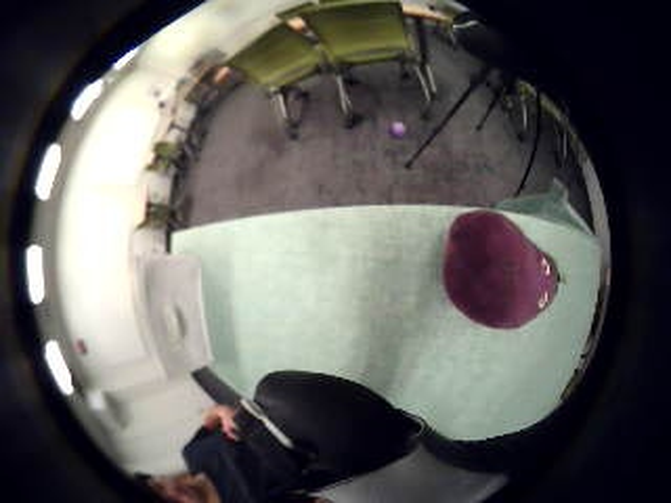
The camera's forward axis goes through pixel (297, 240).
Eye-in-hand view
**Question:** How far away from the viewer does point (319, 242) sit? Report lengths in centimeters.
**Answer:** 22.5 cm.

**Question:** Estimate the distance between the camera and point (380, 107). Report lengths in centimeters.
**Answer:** 77.5 cm.

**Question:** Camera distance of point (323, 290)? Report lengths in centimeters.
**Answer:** 21.8 cm.

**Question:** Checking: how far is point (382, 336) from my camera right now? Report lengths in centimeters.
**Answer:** 17.4 cm.

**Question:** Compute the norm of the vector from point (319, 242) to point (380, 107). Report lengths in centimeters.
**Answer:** 113.5 cm.

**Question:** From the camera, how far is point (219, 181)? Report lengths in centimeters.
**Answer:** 159.4 cm.

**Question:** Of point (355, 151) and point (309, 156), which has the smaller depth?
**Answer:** Point (355, 151).

